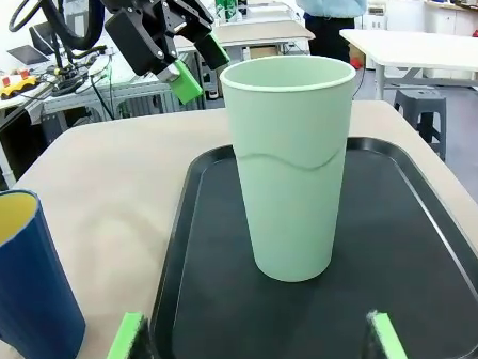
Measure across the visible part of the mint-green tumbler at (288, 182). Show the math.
Physical size ≈ 17.4 cm
Edge pixels: (288, 56), (288, 281)
Size in the image = 281 - 56 = 225 px
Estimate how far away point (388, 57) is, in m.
0.967
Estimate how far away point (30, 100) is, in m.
1.407
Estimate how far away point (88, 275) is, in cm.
32.9
